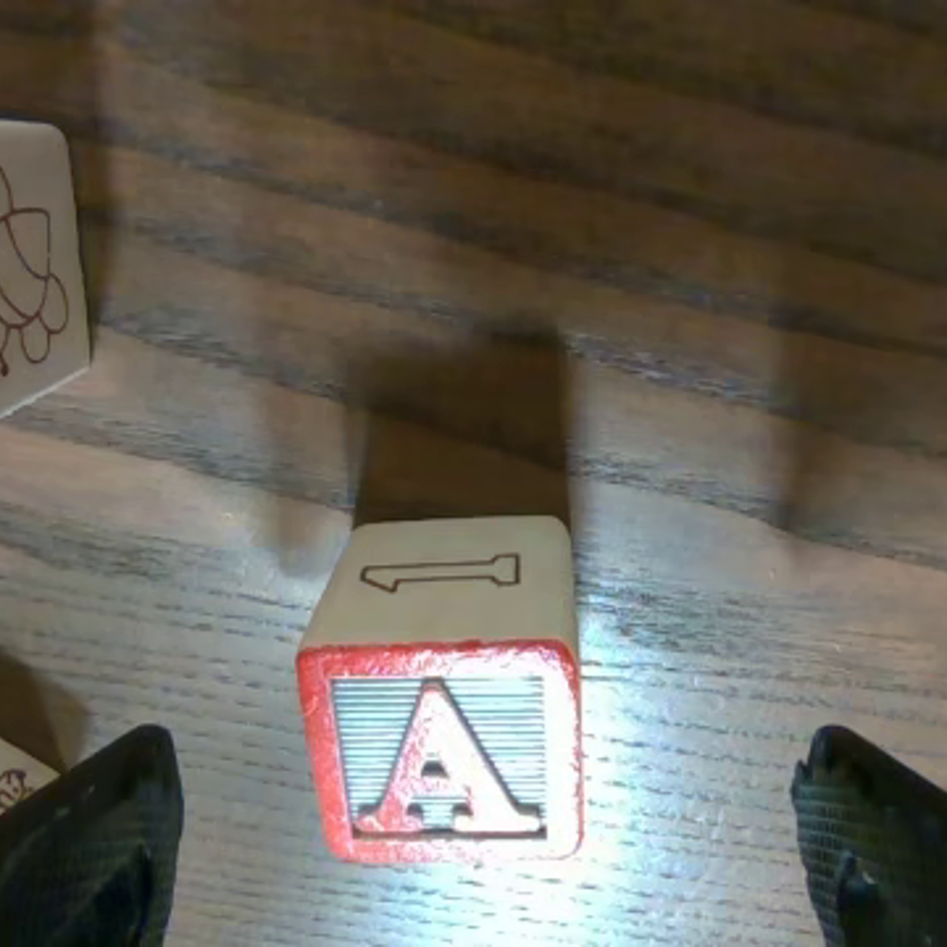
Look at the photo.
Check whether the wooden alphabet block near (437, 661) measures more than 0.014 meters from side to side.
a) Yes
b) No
a
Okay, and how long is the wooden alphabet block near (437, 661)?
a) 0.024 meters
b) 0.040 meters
b
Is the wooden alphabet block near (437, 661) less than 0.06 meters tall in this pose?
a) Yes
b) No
a
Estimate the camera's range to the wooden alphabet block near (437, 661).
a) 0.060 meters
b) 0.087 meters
b
